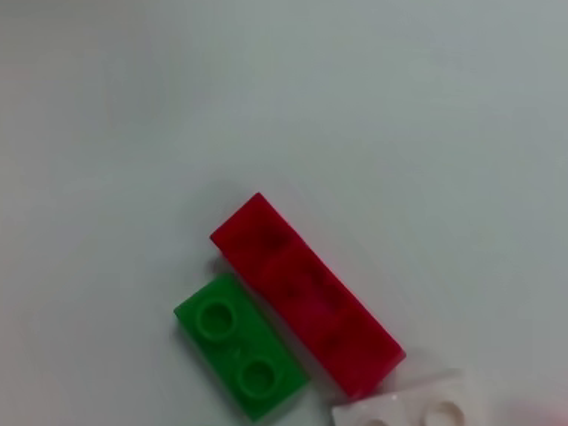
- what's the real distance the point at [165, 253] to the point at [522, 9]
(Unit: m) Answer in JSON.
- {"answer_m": 0.099}
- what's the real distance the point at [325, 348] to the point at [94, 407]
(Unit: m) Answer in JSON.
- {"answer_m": 0.056}
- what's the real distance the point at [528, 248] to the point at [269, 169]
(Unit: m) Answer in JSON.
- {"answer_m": 0.061}
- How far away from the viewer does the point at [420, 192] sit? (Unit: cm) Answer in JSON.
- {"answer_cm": 20.5}
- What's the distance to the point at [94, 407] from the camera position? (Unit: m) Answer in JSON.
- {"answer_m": 0.206}
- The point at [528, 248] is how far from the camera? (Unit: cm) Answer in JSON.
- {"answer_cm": 20.2}
